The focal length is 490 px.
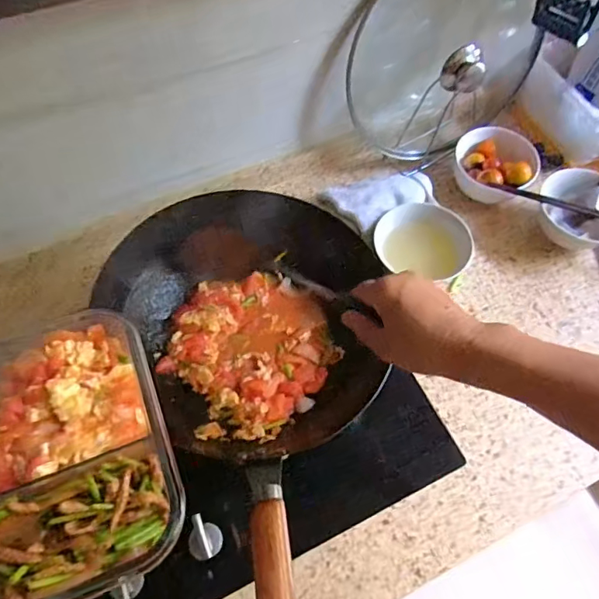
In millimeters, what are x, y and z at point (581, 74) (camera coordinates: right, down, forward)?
(467, -372, 812)

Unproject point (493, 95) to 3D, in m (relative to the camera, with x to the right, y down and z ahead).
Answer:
(0.322, -0.337, 0.812)

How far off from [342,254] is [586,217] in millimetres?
373

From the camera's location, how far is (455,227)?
67.4 centimetres

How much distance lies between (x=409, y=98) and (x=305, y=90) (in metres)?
0.187

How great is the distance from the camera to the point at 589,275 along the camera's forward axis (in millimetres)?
729

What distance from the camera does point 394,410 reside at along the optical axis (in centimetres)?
64.0

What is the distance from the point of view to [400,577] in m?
0.544

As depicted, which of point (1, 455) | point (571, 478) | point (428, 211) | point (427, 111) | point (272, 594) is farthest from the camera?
point (427, 111)

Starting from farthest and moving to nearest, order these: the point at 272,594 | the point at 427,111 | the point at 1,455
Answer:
the point at 427,111 → the point at 272,594 → the point at 1,455

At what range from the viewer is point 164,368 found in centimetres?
54.7

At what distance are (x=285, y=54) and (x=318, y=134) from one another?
0.126 meters

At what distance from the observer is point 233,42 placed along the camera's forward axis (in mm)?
677

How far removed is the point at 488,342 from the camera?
14.18 inches

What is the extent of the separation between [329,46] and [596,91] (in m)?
0.470

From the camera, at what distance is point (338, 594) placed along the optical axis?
0.532 meters

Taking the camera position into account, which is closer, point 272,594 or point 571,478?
point 272,594

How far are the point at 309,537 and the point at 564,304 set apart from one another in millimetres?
478

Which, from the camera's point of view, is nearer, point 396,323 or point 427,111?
point 396,323

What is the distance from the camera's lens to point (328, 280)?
0.636 metres

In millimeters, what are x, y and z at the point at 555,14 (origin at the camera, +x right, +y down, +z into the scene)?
(326, -364, 626)

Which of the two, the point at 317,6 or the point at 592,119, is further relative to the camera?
the point at 592,119

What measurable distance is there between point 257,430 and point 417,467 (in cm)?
23.5
